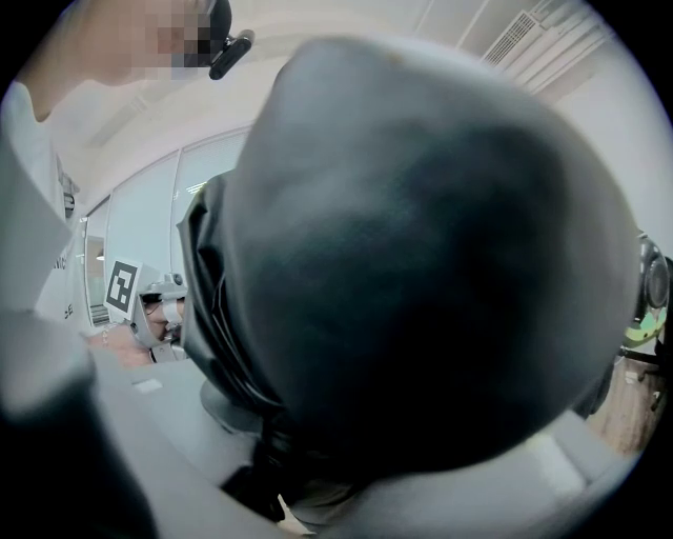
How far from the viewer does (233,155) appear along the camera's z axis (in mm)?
918

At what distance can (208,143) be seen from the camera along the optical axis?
0.879 m
